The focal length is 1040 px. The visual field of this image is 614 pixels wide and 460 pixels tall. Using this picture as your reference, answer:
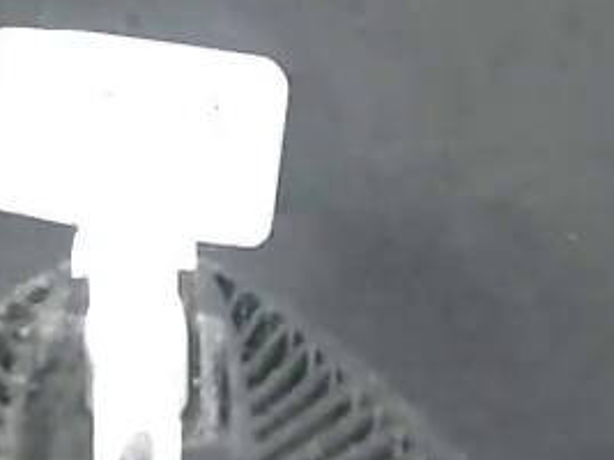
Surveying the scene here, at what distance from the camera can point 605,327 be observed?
0.21 m

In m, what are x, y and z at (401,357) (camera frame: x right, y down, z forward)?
(0.017, 0.024, 0.200)

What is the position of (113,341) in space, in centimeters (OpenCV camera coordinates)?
(-2.2, 1.3, 12.0)

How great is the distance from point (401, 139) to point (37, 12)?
0.233 feet

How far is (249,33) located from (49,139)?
2.37 inches

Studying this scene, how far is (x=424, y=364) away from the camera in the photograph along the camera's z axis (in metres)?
0.20

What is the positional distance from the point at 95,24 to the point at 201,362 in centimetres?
8.6

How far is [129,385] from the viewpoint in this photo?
0.12m

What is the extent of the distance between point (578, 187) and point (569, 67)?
0.02m

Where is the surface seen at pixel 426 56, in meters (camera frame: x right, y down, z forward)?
(0.022, -0.033, 0.197)

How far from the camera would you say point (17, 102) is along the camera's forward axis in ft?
0.46

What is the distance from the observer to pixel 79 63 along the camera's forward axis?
0.463ft

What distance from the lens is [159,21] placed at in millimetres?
186

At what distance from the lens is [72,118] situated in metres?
0.14

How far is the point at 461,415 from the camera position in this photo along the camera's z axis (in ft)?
0.67

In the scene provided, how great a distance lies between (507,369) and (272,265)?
0.05 metres

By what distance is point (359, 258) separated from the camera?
0.20m
